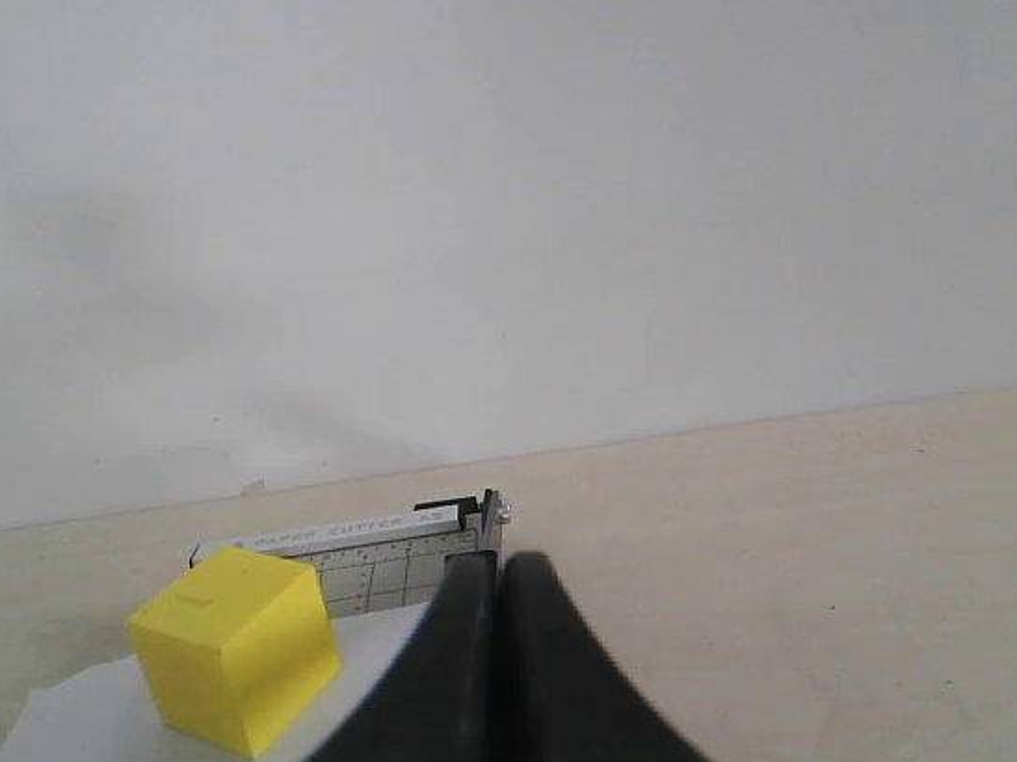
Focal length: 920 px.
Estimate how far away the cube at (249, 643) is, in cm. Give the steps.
Actual size ≈ 9.2 cm
Opposite edges: (160, 712), (320, 588)
Size in pixels = √((320 - 160)² + (712 - 588)²) = 202 px
Depth = focal length × actual size / size in pixels = 920 × 9.2 / 202 = 41.9 cm
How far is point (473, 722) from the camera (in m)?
0.079
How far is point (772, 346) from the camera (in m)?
0.669
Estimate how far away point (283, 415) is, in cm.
69.5
